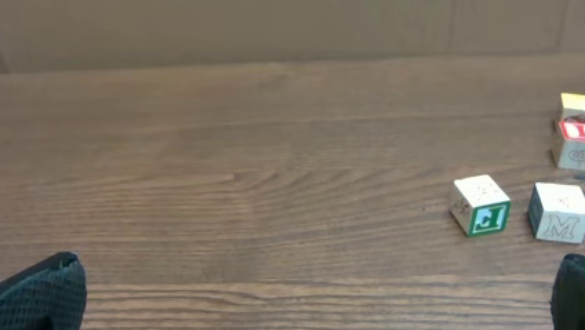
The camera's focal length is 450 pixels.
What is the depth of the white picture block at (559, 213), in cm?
31.1
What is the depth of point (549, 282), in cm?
8.9
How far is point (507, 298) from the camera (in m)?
0.277
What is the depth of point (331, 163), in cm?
40.8
